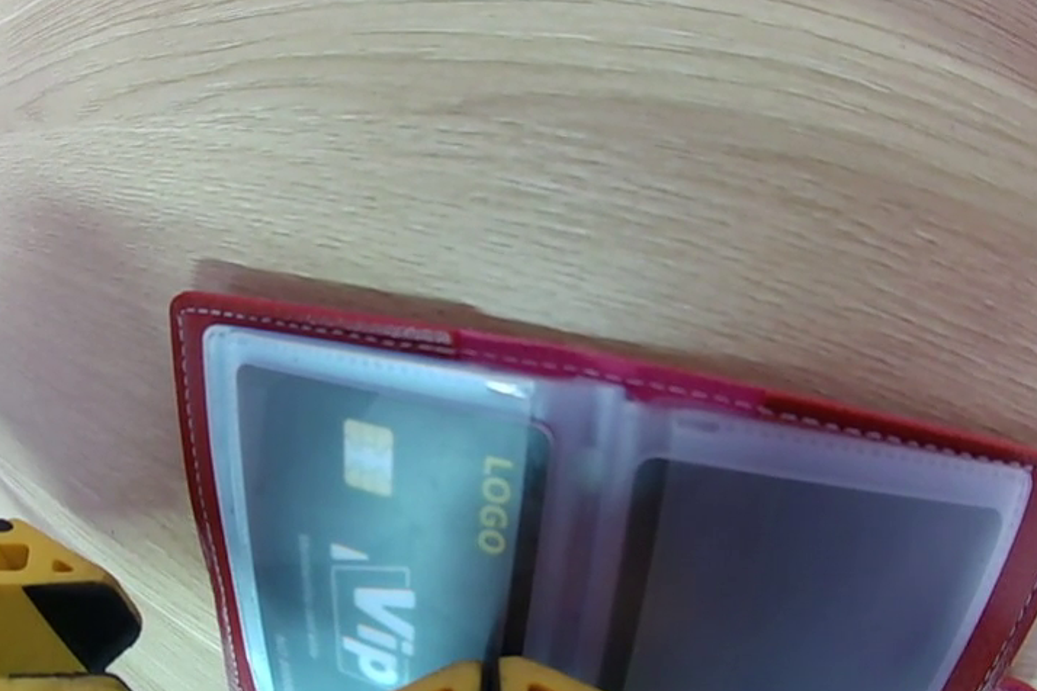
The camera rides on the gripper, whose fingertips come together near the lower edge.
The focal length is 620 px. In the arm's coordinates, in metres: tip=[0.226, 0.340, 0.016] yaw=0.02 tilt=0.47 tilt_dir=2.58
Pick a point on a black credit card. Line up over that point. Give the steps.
Black credit card: at (392, 504)
Spot straight below the gripper: (522, 647)
Offset right in the image ≈ -0.019 m
Offset up in the image ≈ 0.028 m
Image right, in the arm's axes = (cos(yaw), sin(yaw)) = (cos(0.02), sin(0.02)) = (1.000, 0.020)
Image up, in the arm's axes = (-sin(yaw), cos(yaw)) = (-0.020, 1.000)
Move = offset right × image right + offset up × image up = -0.019 × (1.000, 0.020) + 0.028 × (-0.020, 1.000) = (-0.020, 0.028) m
Target = tip + move = (0.226, 0.340) + (-0.020, 0.028) = (0.206, 0.368) m
Distance to move = √((-0.020)² + 0.028²) = 0.034 m
Lined up to begin with (within 0.02 m)? 0.034 ≥ 0.02, so no
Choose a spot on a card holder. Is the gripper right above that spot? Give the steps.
Card holder: at (763, 565)
Spot straight below the gripper: (522, 647)
Offset right in the image ≈ 0.037 m
Offset up in the image ≈ 0.026 m
Image right, in the arm's axes = (cos(yaw), sin(yaw)) = (cos(0.02), sin(0.02)) = (1.000, 0.020)
Image up, in the arm's axes = (-sin(yaw), cos(yaw)) = (-0.020, 1.000)
Move = offset right × image right + offset up × image up = 0.037 × (1.000, 0.020) + 0.026 × (-0.020, 1.000) = (0.036, 0.027) m
Target = tip + move = (0.226, 0.340) + (0.036, 0.027) = (0.262, 0.367) m
Distance to move = √(0.036² + 0.027²) = 0.045 m
Lined up (within 0.02 m)? 0.045 ≥ 0.02, so no
